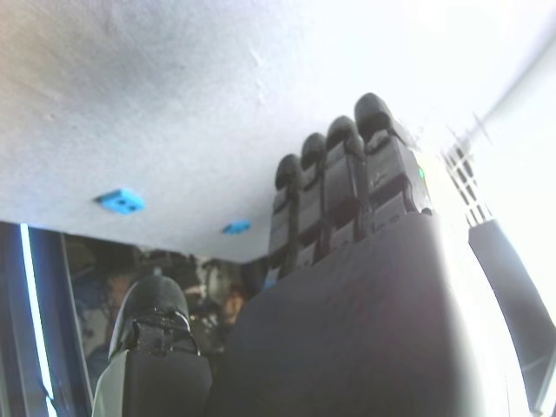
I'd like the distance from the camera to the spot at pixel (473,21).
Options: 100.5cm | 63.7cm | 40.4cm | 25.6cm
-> 25.6cm
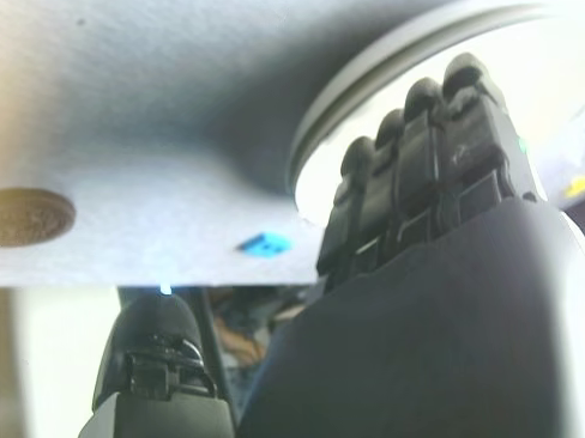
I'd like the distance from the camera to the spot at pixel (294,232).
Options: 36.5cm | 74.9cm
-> 36.5cm
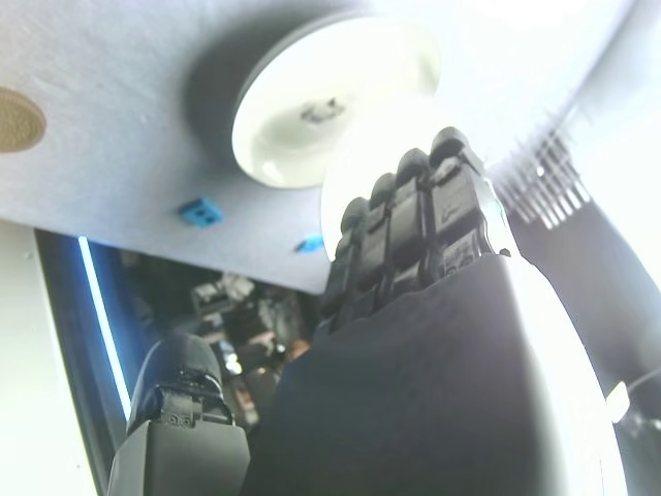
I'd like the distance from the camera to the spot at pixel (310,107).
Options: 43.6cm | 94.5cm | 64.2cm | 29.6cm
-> 29.6cm
